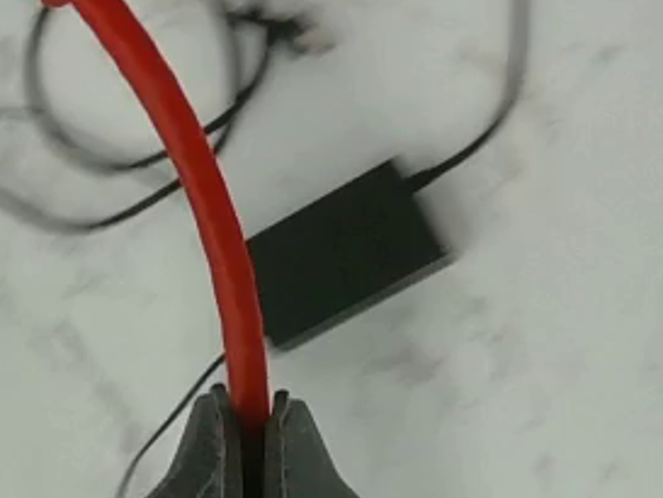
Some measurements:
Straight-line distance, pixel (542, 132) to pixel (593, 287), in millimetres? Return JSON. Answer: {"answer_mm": 86}
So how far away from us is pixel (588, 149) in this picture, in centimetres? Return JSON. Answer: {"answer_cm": 50.6}
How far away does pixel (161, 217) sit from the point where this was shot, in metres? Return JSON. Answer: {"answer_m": 0.544}
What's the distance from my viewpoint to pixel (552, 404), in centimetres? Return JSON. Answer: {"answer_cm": 48.8}
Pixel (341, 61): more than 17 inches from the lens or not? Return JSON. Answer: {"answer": true}
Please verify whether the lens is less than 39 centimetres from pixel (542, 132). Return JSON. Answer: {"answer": false}
